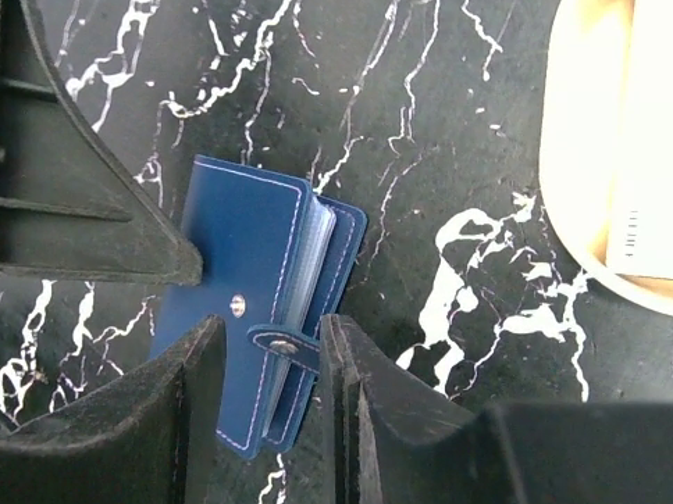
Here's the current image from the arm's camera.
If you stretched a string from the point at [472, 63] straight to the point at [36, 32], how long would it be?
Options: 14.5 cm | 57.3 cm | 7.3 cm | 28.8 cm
14.5 cm

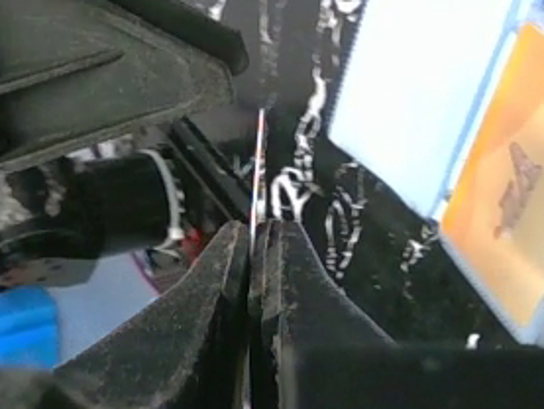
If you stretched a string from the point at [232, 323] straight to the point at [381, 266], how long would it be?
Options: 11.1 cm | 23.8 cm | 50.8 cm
23.8 cm

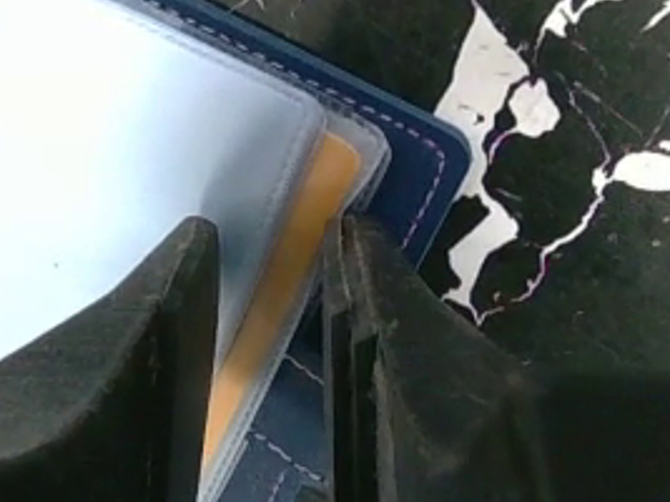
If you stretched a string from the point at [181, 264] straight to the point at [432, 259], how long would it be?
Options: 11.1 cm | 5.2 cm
5.2 cm

